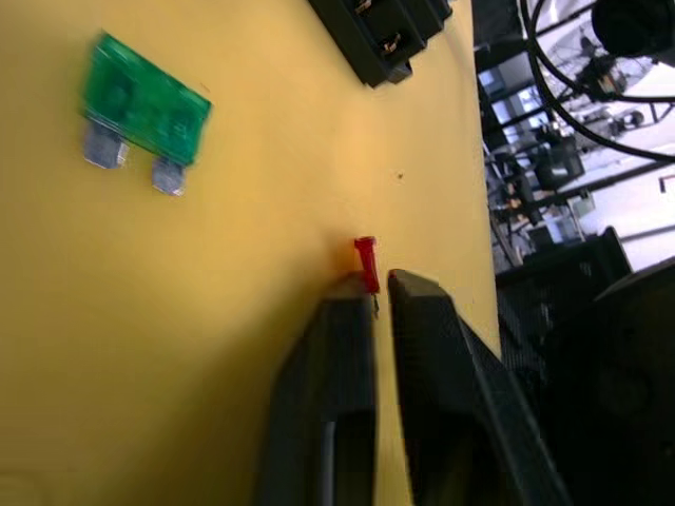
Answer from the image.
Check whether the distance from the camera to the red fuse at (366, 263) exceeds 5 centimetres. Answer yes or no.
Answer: Yes
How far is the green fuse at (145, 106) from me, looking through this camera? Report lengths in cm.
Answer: 7.0
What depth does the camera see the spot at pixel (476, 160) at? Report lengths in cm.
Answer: 23.9
